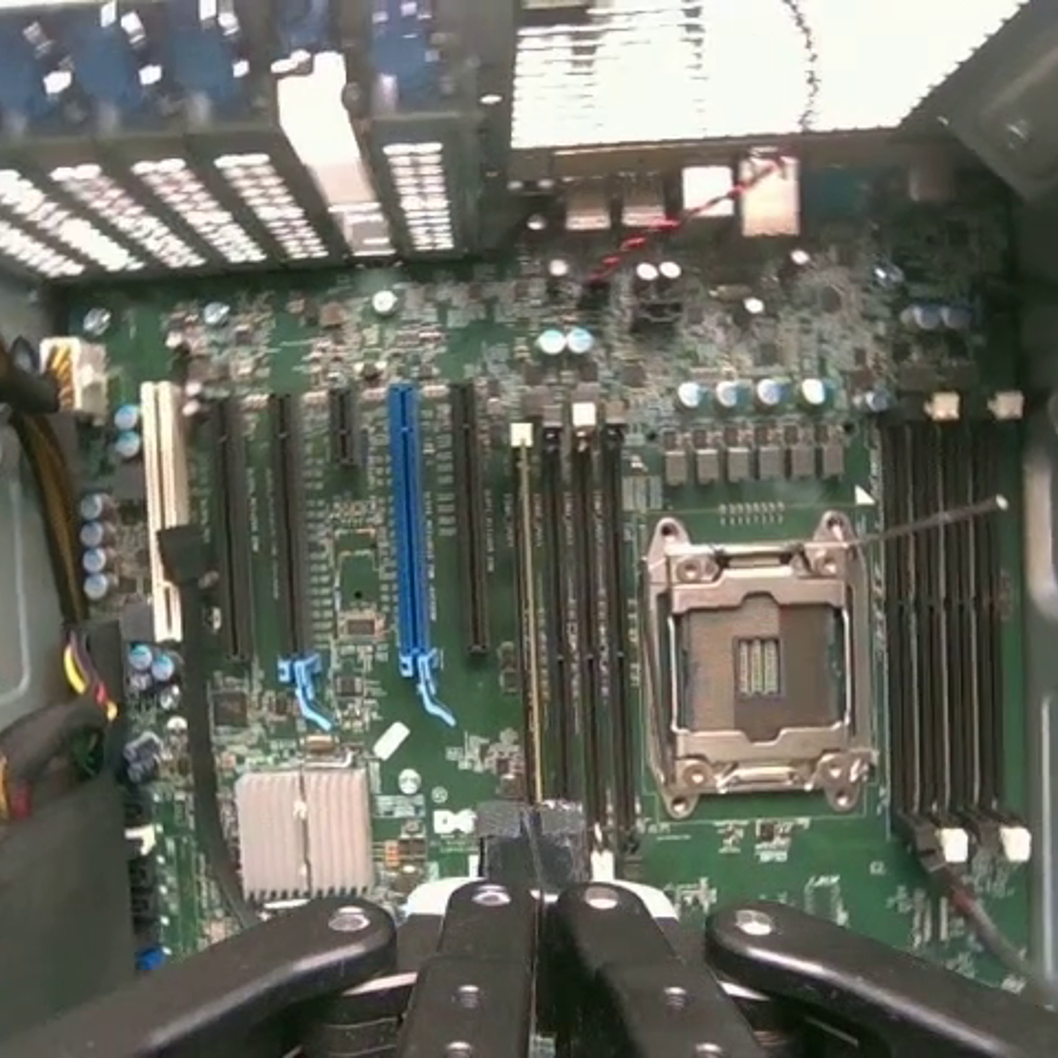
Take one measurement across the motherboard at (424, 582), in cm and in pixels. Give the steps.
Real size ≈ 31.8 cm
Edges: (86, 588), (1018, 574)
Size in pixels = √((1018 − 86)² + (588 − 574)²) = 932 px
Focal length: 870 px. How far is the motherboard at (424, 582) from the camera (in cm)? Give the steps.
Depth = focal length × real size / size in pixels = 870 × 31.8 / 932 = 29.7 cm
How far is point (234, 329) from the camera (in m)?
0.300
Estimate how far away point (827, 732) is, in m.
0.293
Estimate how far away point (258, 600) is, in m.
0.303
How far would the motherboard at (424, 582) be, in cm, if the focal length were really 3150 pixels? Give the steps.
Depth = focal length × real size / size in pixels = 3150 × 31.8 / 932 = 107.5 cm
